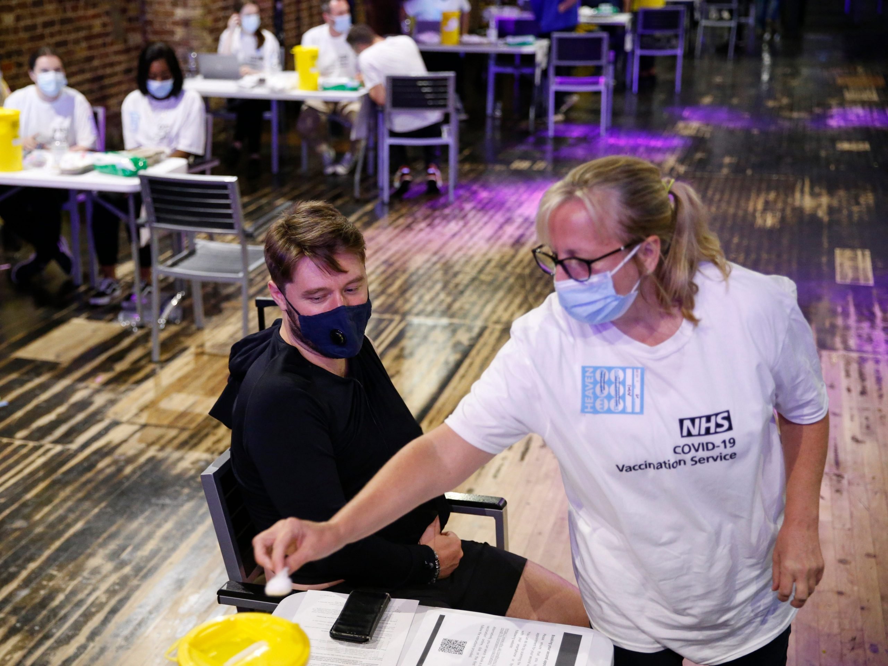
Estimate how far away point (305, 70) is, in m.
6.656
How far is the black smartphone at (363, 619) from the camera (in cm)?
148.7
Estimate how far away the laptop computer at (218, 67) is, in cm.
714.8
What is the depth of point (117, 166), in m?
4.465
